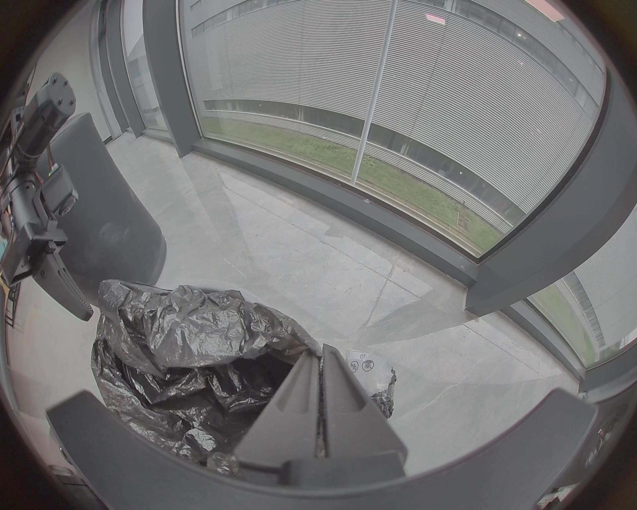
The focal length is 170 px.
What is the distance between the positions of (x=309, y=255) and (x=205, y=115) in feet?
2.775

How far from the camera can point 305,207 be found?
547 millimetres

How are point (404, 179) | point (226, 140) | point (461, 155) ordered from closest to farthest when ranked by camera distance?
point (461, 155) → point (404, 179) → point (226, 140)

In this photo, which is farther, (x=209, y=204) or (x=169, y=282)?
(x=209, y=204)

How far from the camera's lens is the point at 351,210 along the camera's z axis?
509 mm

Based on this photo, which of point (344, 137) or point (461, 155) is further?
point (344, 137)

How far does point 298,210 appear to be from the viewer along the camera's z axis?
0.540m

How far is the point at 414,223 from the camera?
49.4 centimetres

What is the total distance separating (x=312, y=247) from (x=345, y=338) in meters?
0.253

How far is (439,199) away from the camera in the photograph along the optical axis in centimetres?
40.8

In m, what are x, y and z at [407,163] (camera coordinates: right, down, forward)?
(0.240, -0.248, 0.392)

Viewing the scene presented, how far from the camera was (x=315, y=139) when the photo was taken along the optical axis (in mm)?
480

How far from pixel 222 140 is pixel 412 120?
2.568ft

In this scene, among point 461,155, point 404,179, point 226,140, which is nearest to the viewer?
point 461,155

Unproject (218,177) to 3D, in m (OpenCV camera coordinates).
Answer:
(-0.391, -0.311, 0.587)

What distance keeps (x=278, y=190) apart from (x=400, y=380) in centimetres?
65.5

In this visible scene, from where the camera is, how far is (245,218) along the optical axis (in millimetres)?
507

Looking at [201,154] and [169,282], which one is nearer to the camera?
[169,282]

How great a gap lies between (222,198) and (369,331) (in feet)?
1.996

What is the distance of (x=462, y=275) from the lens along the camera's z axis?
0.430m

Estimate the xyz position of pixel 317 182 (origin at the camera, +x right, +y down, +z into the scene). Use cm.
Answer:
(-0.3, -24.5, 54.3)

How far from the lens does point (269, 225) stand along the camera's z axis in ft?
1.656

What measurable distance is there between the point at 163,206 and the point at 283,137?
1.676 feet
